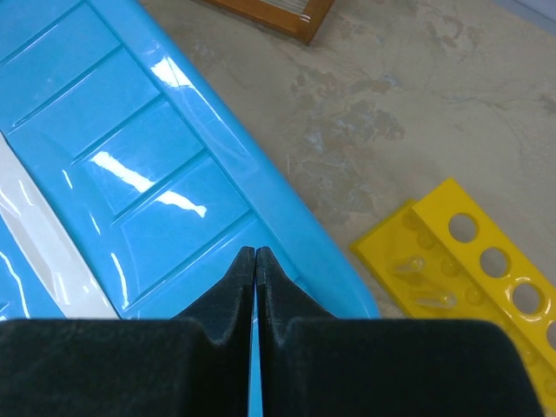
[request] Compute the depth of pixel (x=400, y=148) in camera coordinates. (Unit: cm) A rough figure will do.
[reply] The camera is 38 cm from pixel (x=400, y=148).
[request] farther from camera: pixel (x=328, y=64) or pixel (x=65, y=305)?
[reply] pixel (x=328, y=64)
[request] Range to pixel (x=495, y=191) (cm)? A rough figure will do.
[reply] The depth is 37 cm.
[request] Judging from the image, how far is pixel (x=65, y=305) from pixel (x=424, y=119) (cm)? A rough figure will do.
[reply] Best guess: 36 cm.
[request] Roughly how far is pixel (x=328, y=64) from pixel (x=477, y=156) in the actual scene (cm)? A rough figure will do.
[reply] Close to 18 cm.
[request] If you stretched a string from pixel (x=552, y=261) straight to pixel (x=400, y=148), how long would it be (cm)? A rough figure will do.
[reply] I'd say 17 cm.
